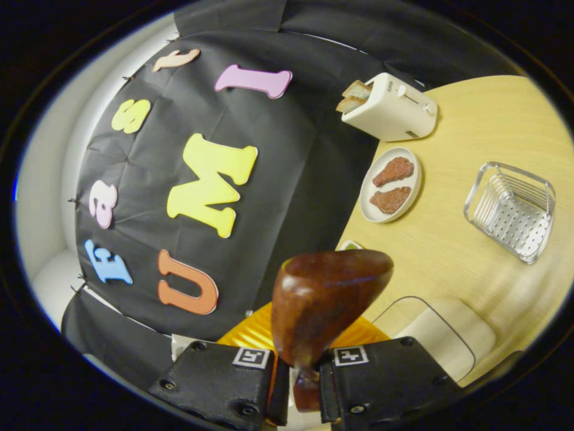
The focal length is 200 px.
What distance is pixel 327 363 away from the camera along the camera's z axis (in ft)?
0.19

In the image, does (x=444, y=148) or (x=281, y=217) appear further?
(x=281, y=217)

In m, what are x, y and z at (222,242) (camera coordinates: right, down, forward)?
(-0.235, 0.110, 0.661)

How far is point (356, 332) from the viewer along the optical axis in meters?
0.08

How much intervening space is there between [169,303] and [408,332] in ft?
2.85

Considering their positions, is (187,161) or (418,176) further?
(187,161)

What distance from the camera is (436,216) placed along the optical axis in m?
0.25

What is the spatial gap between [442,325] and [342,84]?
0.86m

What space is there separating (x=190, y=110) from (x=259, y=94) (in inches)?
11.48

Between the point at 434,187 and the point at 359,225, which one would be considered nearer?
the point at 434,187

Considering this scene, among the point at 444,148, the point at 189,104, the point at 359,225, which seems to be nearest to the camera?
the point at 444,148

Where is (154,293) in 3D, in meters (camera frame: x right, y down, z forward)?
(-0.599, 0.382, 0.639)

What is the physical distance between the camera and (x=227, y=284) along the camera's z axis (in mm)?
672

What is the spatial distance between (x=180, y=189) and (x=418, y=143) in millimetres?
770

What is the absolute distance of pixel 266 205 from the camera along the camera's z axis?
0.65 m

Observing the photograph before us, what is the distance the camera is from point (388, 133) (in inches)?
15.39

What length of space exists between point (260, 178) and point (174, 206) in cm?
36.0

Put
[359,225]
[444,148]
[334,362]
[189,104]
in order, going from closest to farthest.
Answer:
[334,362] < [444,148] < [359,225] < [189,104]

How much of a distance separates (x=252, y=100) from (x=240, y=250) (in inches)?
24.56

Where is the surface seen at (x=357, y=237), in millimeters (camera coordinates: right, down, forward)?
(192, 67, 496)

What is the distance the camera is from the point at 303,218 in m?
0.65

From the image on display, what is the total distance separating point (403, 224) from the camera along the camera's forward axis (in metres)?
0.34

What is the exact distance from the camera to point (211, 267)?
2.182 feet
